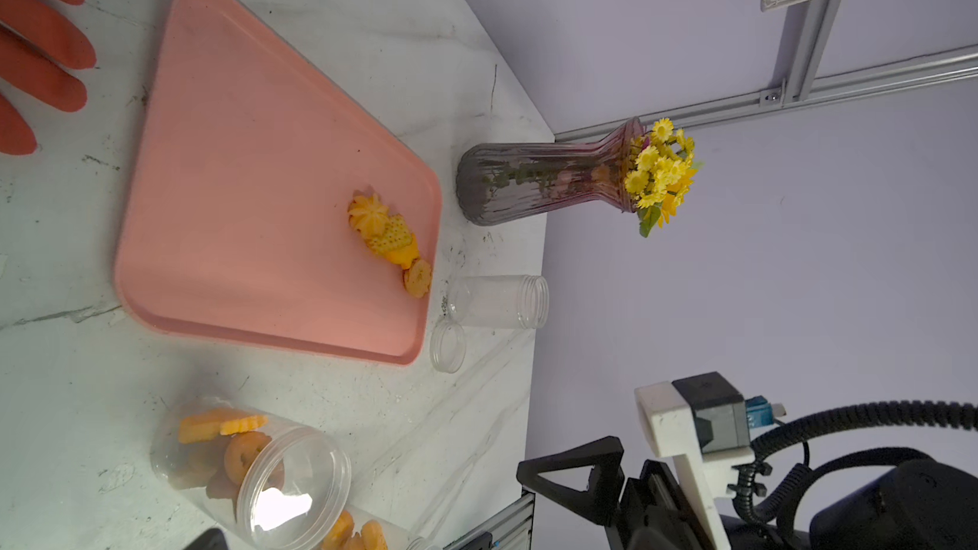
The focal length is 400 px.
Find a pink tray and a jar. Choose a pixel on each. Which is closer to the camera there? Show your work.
Pink tray: pixel (241, 262), depth ≈ 30.1 cm
Jar: pixel (253, 468), depth ≈ 20.2 cm
Comparison: 20.2 < 30.1
Closer to the camera: jar
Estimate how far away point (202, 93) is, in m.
0.270
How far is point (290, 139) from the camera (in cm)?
32.8
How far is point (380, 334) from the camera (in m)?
0.432
